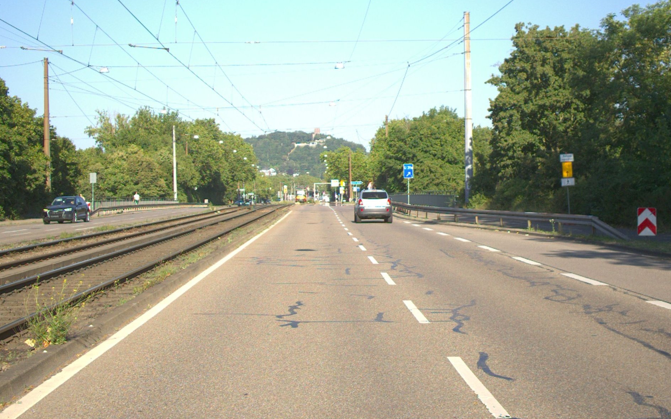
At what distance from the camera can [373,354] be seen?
37.7 feet

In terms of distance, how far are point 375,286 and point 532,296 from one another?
2866 millimetres

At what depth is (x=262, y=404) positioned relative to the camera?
871 cm

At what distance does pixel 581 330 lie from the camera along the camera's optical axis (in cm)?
1350

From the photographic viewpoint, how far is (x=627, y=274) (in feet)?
75.1

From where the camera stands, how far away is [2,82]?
252ft

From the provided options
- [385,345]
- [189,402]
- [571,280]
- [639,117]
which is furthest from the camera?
[639,117]

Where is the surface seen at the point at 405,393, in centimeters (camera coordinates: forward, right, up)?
(925, 53, -139)

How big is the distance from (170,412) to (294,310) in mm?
7301

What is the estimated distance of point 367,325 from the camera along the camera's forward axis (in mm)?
14001

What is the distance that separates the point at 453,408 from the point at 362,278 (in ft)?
42.0

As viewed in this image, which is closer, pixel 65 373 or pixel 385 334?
pixel 65 373

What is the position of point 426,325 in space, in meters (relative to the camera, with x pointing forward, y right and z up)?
(14.03, 1.05, -1.33)

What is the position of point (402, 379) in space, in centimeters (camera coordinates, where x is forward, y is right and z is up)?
(1003, 55, -139)

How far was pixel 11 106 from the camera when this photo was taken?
77307 mm

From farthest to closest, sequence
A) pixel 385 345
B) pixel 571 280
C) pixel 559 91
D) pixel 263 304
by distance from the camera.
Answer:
pixel 559 91
pixel 571 280
pixel 263 304
pixel 385 345

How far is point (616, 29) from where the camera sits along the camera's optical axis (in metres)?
52.8

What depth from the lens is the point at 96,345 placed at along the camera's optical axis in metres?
11.7

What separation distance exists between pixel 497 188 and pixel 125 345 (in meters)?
61.8

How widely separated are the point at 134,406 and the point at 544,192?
52523 mm

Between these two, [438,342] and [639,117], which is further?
[639,117]

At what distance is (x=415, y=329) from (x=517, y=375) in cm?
360

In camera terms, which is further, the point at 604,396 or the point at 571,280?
the point at 571,280
